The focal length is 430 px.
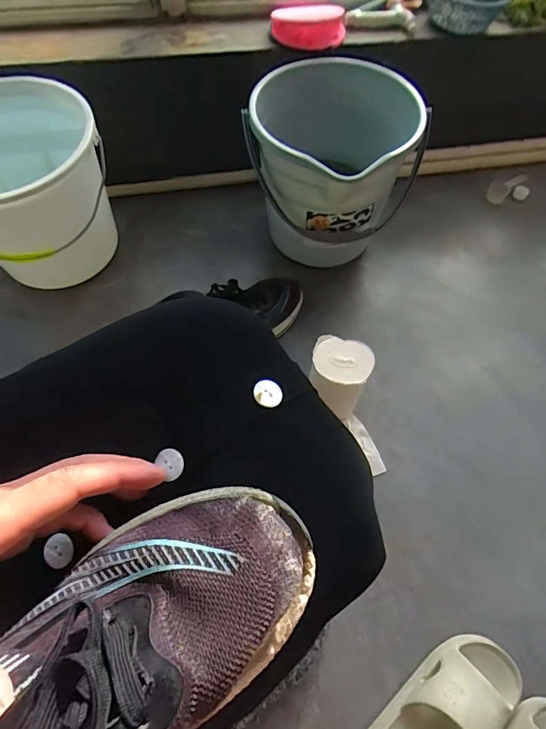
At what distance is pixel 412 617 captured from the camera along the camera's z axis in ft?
2.004

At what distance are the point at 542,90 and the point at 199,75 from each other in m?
0.801

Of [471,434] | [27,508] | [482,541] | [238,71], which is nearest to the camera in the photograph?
[27,508]

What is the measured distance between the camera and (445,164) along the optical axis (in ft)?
3.422

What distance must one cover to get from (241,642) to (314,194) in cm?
68.1

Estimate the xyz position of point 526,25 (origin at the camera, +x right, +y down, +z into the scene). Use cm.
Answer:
(52.8, -70.7, 88.6)

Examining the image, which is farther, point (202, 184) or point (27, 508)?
point (202, 184)

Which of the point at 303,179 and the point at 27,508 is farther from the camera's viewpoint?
the point at 303,179

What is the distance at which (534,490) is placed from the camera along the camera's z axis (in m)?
0.687

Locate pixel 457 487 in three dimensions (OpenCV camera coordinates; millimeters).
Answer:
(301, 200, 693)

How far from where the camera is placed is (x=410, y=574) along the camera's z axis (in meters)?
0.639

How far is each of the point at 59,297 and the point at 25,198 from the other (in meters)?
0.248

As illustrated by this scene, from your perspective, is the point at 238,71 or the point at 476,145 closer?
the point at 238,71

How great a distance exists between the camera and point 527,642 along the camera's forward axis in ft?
1.923

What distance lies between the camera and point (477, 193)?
40.06 inches

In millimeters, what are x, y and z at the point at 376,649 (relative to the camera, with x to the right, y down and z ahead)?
(144, 396, 592)

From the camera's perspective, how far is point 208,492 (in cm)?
23.4

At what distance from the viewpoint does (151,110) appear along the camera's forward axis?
83.6cm

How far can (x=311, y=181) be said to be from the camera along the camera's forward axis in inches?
27.28

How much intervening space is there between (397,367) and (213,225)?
48.7 centimetres

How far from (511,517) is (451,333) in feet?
1.126

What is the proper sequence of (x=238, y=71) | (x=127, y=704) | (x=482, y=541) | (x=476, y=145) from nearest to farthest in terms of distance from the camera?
(x=127, y=704)
(x=482, y=541)
(x=238, y=71)
(x=476, y=145)

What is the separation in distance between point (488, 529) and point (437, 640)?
0.600 feet
